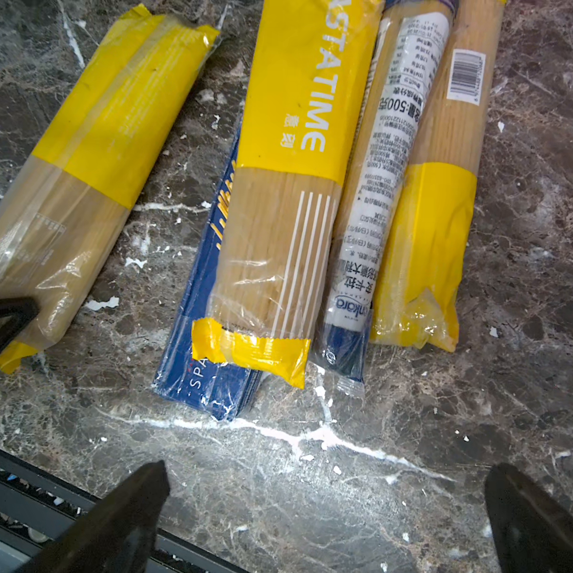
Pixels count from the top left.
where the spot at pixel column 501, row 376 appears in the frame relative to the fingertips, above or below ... Above
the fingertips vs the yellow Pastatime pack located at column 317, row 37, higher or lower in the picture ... Lower
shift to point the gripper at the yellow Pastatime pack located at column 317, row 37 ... Left: 0.2 centimeters; up: 13.6 centimeters
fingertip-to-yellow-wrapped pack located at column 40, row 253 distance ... 26.4 centimeters
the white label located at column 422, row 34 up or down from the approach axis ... Up
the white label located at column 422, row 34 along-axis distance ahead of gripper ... 20.8 centimeters
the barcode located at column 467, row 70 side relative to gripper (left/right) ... Right
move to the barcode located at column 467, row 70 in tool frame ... Right: 10.8 centimeters; up: 12.0 centimeters; forward: 21.9 centimeters
